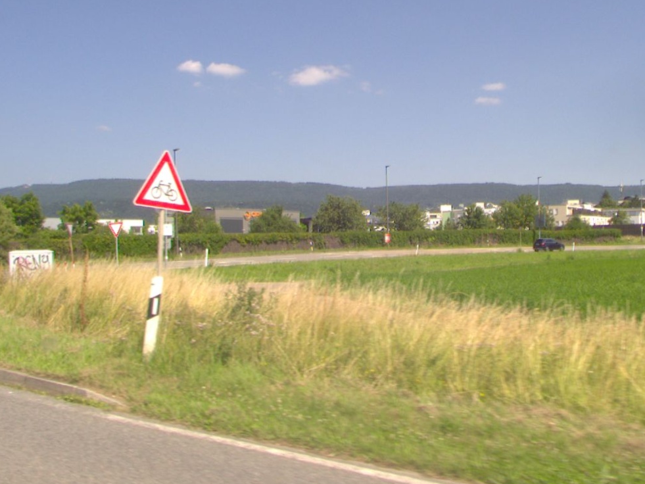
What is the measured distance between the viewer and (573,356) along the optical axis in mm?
6848

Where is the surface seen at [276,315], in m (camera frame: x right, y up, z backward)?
(-0.67, -1.06, -9.77)

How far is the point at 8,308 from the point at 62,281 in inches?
105

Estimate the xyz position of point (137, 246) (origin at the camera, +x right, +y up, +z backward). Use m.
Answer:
(-17.08, -0.39, -61.43)

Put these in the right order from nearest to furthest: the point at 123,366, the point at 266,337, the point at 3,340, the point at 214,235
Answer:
1. the point at 123,366
2. the point at 266,337
3. the point at 3,340
4. the point at 214,235

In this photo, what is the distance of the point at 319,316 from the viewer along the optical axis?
9.47 metres

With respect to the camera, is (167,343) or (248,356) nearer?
(167,343)

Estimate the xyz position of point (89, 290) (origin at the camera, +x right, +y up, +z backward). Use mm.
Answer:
(-4298, -880, -12395)

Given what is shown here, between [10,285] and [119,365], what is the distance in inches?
404

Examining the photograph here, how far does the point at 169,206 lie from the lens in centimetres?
855

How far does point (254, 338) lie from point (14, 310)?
807 centimetres

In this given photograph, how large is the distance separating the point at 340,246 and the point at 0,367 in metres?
70.9

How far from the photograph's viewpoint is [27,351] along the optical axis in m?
8.96

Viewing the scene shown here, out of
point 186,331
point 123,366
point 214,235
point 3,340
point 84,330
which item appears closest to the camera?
point 123,366

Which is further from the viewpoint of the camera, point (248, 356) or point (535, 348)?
point (248, 356)

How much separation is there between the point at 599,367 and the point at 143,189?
5.77m

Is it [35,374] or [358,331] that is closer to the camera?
[35,374]

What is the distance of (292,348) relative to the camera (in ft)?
26.1

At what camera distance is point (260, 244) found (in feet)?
233

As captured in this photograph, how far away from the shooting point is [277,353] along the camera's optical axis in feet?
25.9

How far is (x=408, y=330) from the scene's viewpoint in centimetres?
791

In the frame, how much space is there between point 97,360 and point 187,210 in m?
2.11

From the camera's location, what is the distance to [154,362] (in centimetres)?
739
